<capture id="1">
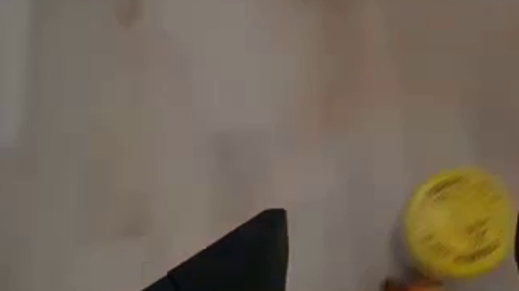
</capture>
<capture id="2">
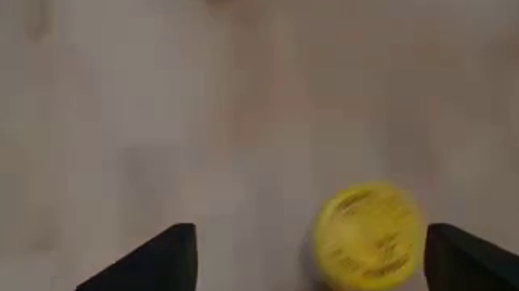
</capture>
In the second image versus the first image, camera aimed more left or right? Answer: Right.
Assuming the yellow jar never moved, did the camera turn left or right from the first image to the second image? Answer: Right.
